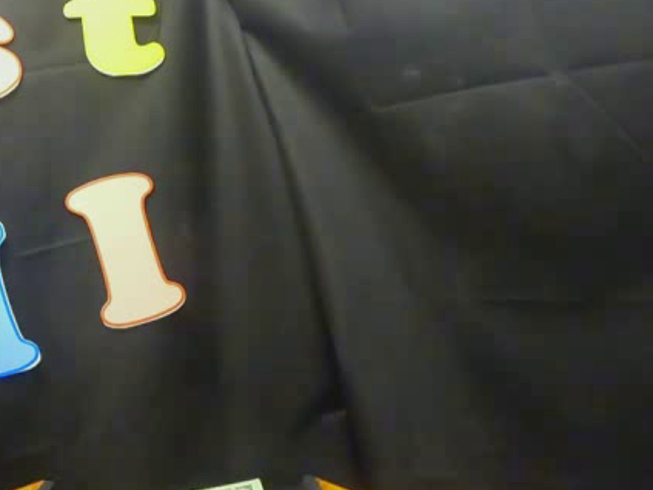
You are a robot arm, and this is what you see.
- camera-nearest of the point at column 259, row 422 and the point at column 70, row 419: point at column 70, row 419
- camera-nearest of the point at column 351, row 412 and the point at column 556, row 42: point at column 556, row 42
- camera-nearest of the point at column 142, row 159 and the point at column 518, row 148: point at column 518, row 148
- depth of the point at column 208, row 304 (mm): 907
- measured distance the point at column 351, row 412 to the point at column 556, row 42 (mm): 768
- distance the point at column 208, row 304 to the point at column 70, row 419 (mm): 358
